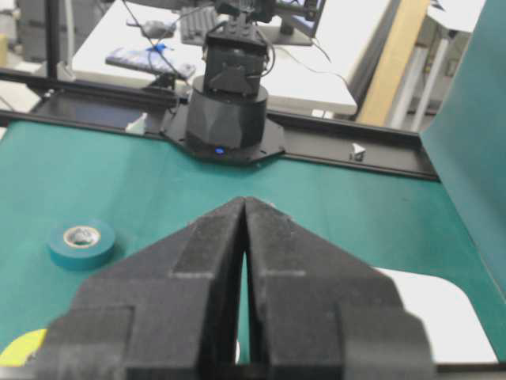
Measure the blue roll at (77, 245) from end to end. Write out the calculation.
Real size: about 6.6 cm
Endpoints: (49, 248), (114, 242)
Size in the image = sqrt((114 - 49)^2 + (248 - 242)^2) = 65 px
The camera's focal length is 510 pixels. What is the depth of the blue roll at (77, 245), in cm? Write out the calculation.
Depth = focal length * real size / size in the image = 510 * 6.6 / 65 = 51.8 cm
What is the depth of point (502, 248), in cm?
64.6
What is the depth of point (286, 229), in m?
0.118
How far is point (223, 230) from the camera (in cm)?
11.9
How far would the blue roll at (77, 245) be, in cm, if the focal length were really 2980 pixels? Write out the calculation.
Depth = focal length * real size / size in the image = 2980 * 6.6 / 65 = 302.6 cm
